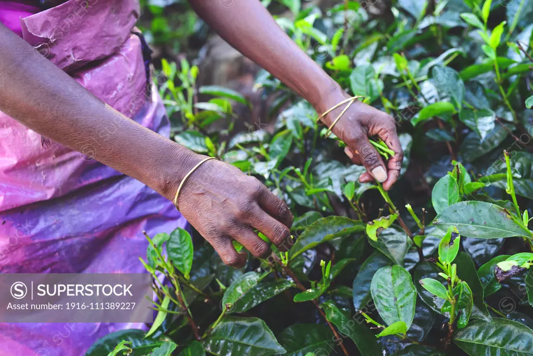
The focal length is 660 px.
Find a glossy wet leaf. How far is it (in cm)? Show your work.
Location: (480, 221)
Opposite edges: (439, 215), (528, 230)
Size in pixels = √((528 - 439)² + (230 - 215)²) = 90 px
Physical size ≈ 9.2 cm
Depth = focal length × physical size / size in pixels = 660 × 9.2 / 90 = 67.5 cm
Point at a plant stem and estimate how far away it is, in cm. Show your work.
Location: (511, 184)
Opposite edges: (504, 150), (518, 217)
Size in pixels = √((518 - 504)² + (217 - 150)²) = 68 px
Physical size ≈ 6.8 cm
Depth = focal length × physical size / size in pixels = 660 × 6.8 / 68 = 66.0 cm
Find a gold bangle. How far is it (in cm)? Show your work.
Location: (186, 177)
Opposite edges: (174, 205), (207, 157)
Size in pixels = √((207 - 174)² + (205 - 157)²) = 58 px
Physical size ≈ 5.9 cm
Depth = focal length × physical size / size in pixels = 660 × 5.9 / 58 = 67.1 cm
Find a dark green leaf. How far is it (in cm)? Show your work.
Location: (325, 232)
Opposite edges: (290, 249), (358, 220)
Size in pixels = √((358 - 290)² + (249 - 220)²) = 74 px
Physical size ≈ 8.3 cm
Depth = focal length × physical size / size in pixels = 660 × 8.3 / 74 = 74.0 cm
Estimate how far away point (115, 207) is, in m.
0.833
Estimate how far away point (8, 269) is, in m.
0.793
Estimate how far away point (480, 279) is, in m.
0.698
